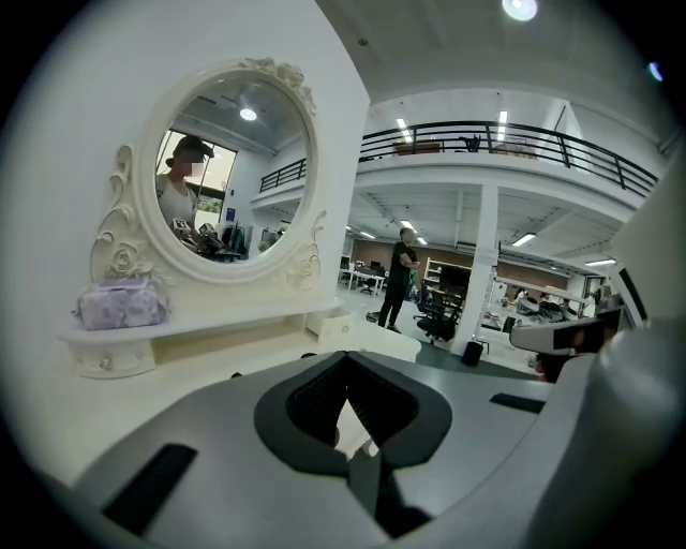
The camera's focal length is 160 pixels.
Which one is more distant from the lens: the spot at (448, 190) or the vanity @ (214, 354)?
(a) the vanity @ (214, 354) (b) the spot at (448, 190)
b
Estimate depth: the spot at (311, 213).
(a) 0.53 metres (b) 0.33 metres (c) 0.21 metres
a
Checking: how far is the spot at (424, 204) from my camera right now?
(a) 1.44 metres (b) 3.11 metres
b
